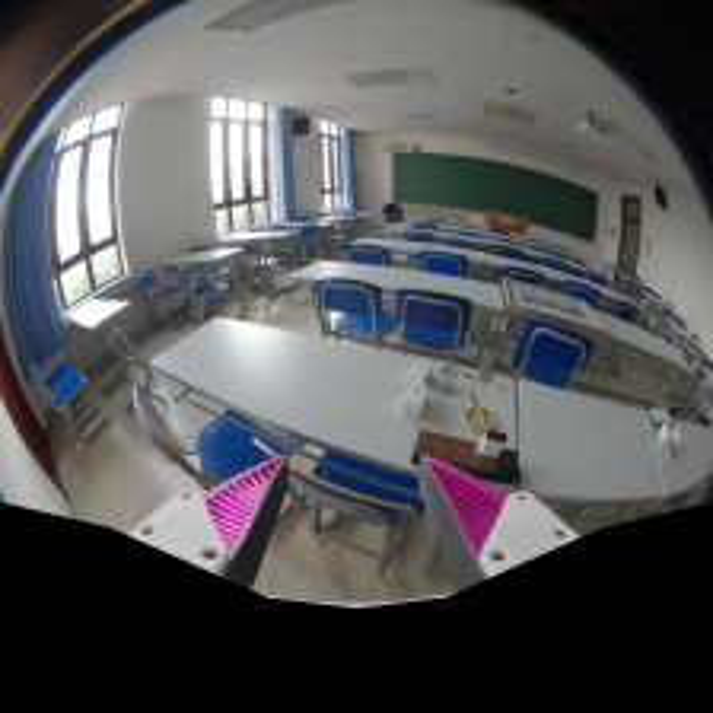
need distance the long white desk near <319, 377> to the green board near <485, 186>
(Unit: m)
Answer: 6.895 m
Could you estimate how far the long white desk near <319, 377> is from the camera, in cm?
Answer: 79.1 cm
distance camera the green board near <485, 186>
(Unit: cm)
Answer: 526.8 cm
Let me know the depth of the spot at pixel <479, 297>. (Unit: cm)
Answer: 132.2 cm
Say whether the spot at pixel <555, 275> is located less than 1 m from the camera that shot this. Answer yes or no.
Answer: no
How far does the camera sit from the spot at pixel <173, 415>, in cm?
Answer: 183.6 cm
